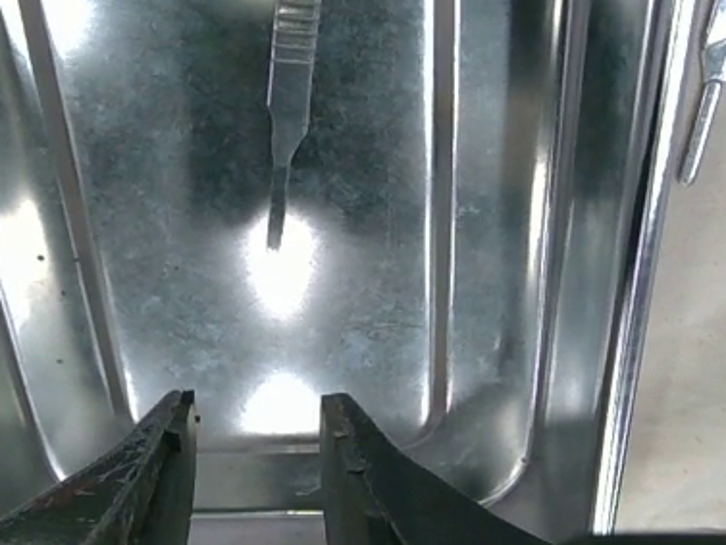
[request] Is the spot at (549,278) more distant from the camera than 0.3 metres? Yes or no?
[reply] no
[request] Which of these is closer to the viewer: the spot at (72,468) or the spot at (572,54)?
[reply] the spot at (572,54)
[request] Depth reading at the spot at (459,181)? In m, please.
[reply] 0.183 metres
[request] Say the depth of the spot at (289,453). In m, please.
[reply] 0.218 metres
